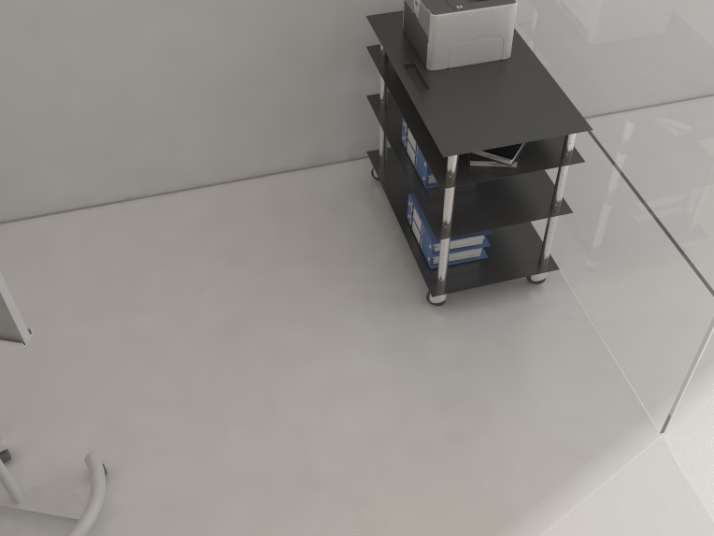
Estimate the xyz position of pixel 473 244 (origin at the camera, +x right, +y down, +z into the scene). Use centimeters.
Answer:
(48, -10, 344)

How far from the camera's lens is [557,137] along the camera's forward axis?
3152mm

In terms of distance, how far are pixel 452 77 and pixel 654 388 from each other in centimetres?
139

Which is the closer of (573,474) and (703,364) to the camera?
(703,364)

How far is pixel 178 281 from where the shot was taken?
363cm

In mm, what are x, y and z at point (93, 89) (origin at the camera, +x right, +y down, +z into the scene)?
(-1116, -758, 3549)

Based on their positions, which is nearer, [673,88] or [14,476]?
[673,88]

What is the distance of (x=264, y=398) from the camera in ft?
10.5

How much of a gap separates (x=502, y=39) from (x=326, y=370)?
1.46 m

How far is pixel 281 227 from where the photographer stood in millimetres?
3855

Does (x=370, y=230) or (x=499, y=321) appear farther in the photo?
(x=370, y=230)

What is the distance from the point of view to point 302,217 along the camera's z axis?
12.8 feet

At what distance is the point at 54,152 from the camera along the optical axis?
3714 mm

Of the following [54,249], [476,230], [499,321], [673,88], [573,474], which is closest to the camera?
[673,88]

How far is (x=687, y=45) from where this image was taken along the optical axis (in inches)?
95.9

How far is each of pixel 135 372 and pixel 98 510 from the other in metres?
0.65

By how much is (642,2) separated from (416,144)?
1044 mm

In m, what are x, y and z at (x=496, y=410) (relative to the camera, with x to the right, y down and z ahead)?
(0.53, 0.54, 3.14)

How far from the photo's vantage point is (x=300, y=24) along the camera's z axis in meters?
3.59

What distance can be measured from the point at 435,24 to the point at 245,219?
52.8 inches

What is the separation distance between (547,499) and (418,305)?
992 millimetres

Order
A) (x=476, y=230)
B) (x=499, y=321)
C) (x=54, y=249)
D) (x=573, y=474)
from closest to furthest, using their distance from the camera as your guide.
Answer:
(x=573, y=474), (x=476, y=230), (x=499, y=321), (x=54, y=249)

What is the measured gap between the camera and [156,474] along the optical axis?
2975mm
